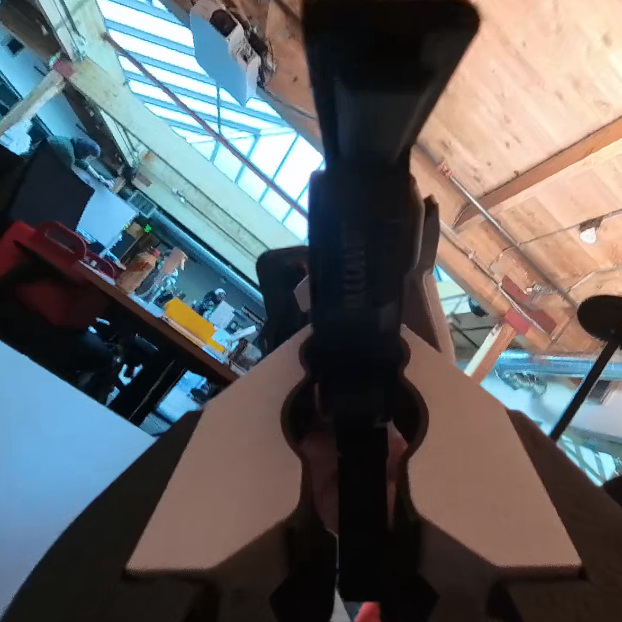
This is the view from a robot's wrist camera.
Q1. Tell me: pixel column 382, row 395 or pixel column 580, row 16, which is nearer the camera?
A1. Pixel column 382, row 395

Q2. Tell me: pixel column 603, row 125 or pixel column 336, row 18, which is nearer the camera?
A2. Pixel column 336, row 18

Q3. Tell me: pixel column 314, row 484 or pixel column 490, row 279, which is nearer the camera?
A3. Pixel column 314, row 484

